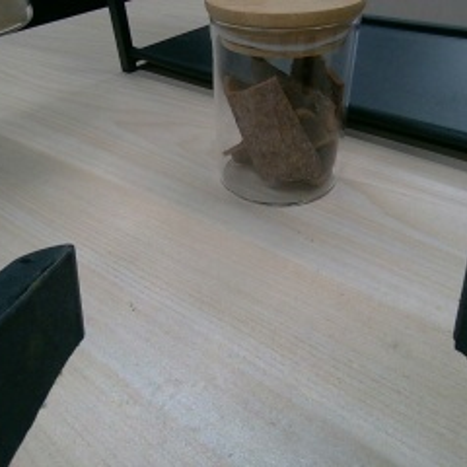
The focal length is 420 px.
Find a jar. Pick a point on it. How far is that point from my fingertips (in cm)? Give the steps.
Where the fingertips would meet: pixel (260, 258), depth ≈ 11.2 cm
Jar: pixel (283, 39), depth ≈ 16.2 cm
Ahead = object depth - fingertip depth = 16.2 - 11.2 = 5.0 cm
Right of the fingertips ≈ 1.3 cm
Down from the fingertips ≈ -8.1 cm
Distance = sqrt(ahead^2 + right^2 + down^2) = sqrt(5.0^2 + 1.3^2 + (-8.1)^2) = 9.6 cm
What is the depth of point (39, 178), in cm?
23.9
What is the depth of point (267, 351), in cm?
14.7
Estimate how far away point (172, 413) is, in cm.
13.1
